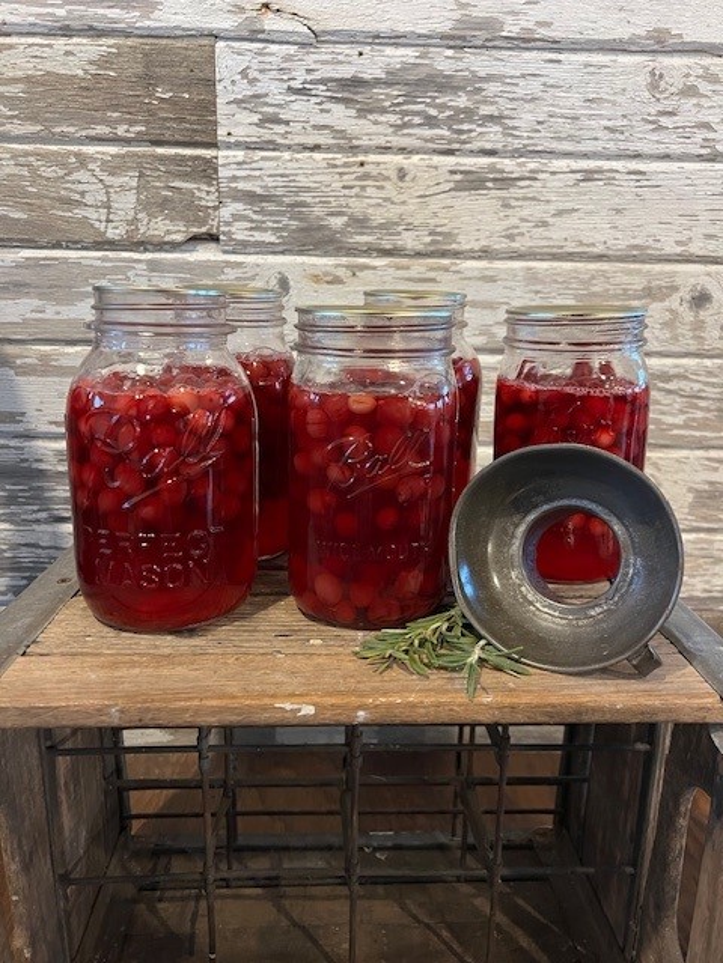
Range to the rosemary sprig at pixel 440,649, in mm? roughly 661 mm
What's the camera depth reading for the glass mason jar at pixel 163,461, in mm? roughly 644 mm
Please tell me whether the point at 225,542 or the point at 3,3 is farther from the camera. the point at 3,3
